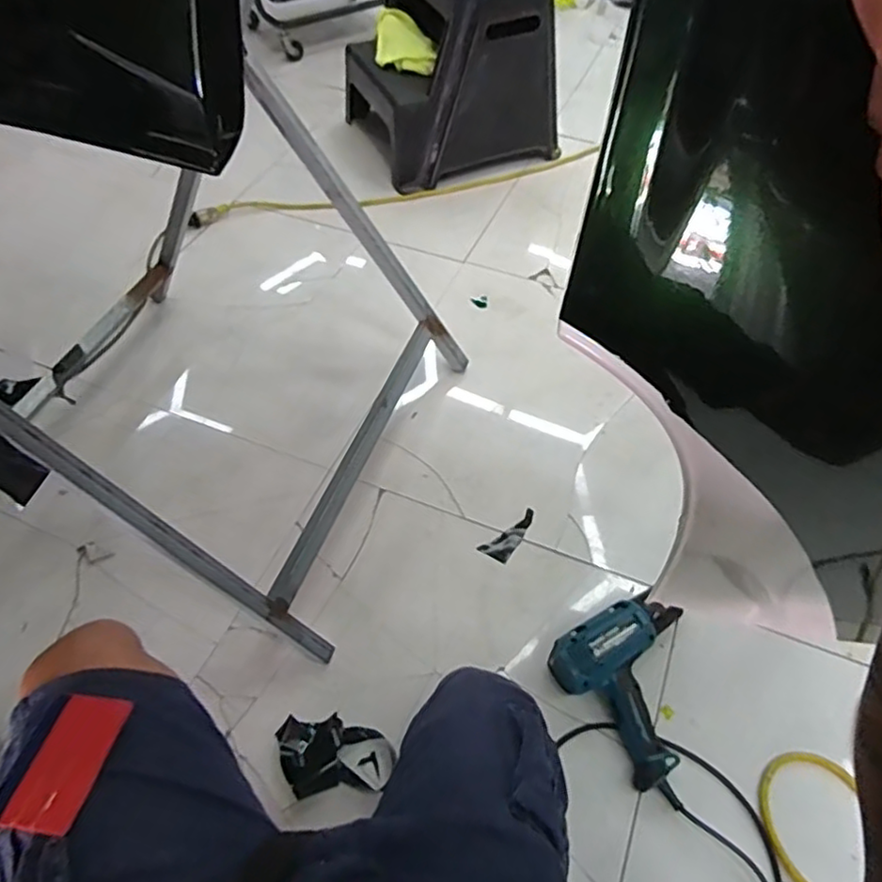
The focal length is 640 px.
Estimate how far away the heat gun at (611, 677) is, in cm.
85.7
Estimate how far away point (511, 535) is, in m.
1.006
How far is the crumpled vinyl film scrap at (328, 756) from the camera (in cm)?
80.1
